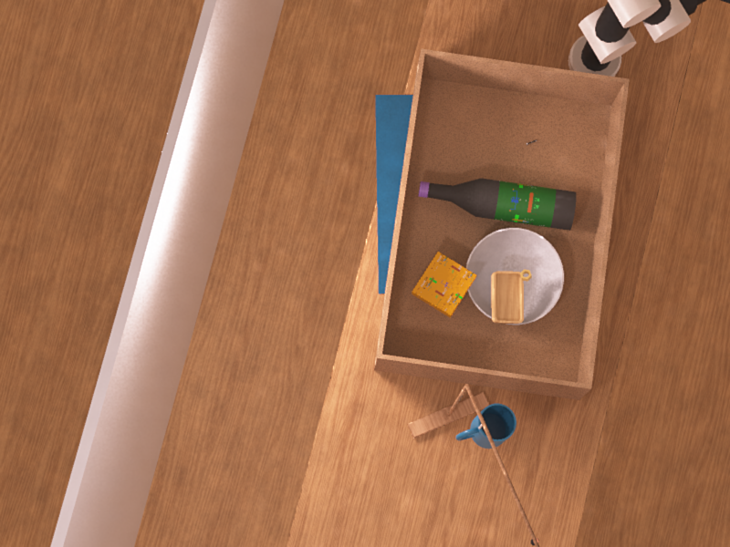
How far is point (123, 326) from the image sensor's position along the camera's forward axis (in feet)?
11.549

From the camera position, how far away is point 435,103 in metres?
4.052

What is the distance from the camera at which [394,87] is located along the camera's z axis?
16.163 ft

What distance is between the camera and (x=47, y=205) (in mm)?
4848

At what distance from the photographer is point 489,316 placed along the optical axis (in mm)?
3921

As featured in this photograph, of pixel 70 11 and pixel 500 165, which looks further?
pixel 70 11

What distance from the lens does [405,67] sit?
4936 millimetres

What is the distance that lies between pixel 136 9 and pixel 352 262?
0.808 meters

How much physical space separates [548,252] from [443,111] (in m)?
0.353

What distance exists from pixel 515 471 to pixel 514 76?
76.2cm

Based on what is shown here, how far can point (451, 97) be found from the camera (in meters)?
4.055

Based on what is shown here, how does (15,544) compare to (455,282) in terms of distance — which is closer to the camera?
(455,282)

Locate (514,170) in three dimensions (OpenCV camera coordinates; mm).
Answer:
(293, -204, 4032)

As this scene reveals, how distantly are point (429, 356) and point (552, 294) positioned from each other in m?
0.266

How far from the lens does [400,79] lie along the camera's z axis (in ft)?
16.177

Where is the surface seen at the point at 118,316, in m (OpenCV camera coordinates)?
(-0.424, 0.074, 3.523)
